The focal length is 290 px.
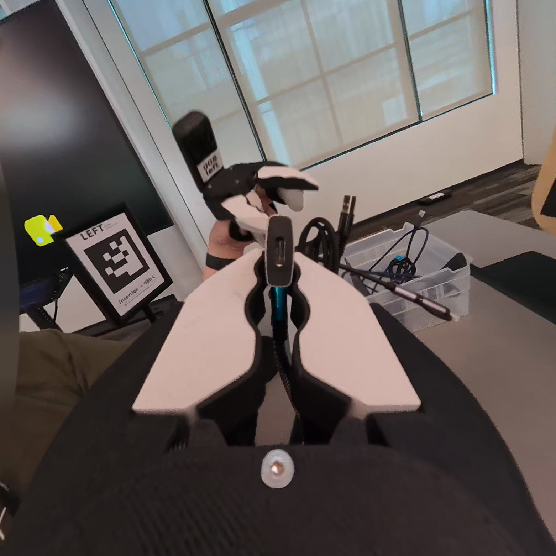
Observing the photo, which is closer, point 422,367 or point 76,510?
point 76,510

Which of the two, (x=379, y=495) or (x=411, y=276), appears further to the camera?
(x=411, y=276)

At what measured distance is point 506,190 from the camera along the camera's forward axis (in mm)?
2477

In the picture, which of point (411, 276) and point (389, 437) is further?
point (411, 276)

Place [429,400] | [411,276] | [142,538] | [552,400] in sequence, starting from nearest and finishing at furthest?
[142,538]
[429,400]
[552,400]
[411,276]

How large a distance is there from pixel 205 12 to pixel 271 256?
3.171 m

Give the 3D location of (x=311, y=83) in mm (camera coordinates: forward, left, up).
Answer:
(2553, -313, 1780)

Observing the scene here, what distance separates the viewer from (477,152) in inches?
110.21

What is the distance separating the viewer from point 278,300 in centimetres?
11.3

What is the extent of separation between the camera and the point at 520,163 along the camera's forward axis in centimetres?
289.8

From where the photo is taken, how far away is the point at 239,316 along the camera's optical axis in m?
0.090

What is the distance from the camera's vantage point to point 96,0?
2184mm

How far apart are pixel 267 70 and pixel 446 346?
2879 millimetres

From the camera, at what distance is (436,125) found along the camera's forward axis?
2.689 meters

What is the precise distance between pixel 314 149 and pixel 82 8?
208.4cm

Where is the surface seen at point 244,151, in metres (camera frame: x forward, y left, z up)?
(2.748, 0.316, 1.234)

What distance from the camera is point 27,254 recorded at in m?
1.451

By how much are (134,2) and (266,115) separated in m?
1.316

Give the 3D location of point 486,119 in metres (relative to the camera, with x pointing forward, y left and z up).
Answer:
(2.685, -2.022, 1.533)

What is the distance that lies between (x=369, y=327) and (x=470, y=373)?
371 mm

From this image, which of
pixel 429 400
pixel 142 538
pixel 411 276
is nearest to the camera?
pixel 142 538

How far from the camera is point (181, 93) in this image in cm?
253.4
